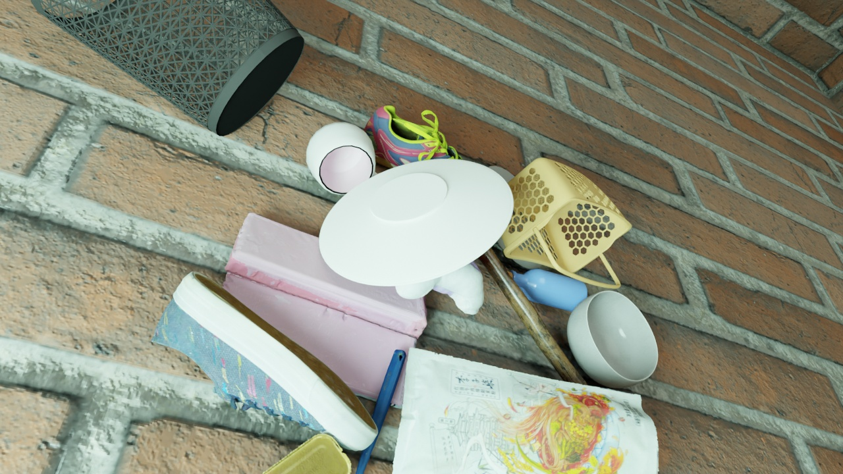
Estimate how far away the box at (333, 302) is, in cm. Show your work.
Edges: (235, 239), (414, 345)
Physical span ≈ 23.1 cm
Span in pixels = √((414 − 235)² + (345 − 239)²) = 208 px
Focal length ≈ 600 px
Depth = focal length × physical span / span in pixels = 600 × 23.1 / 208 = 66.6 cm
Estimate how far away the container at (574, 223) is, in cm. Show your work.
Edges: (508, 184), (631, 224)
Physical span ≈ 18.1 cm
Span in pixels = √((631 − 508)² + (224 − 184)²) = 129 px
Depth = focal length × physical span / span in pixels = 600 × 18.1 / 129 = 84.2 cm
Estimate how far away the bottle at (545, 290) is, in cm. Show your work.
Edges: (512, 276), (587, 296)
Physical span ≈ 11.1 cm
Span in pixels = √((587 − 512)² + (296 − 276)²) = 78 px
Depth = focal length × physical span / span in pixels = 600 × 11.1 / 78 = 85.4 cm
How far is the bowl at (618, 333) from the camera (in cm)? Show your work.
Edges: (612, 290), (612, 388)
Physical span ≈ 13.6 cm
Span in pixels = 388 − 290 = 98 px
Depth = focal length × physical span / span in pixels = 600 × 13.6 / 98 = 83.3 cm
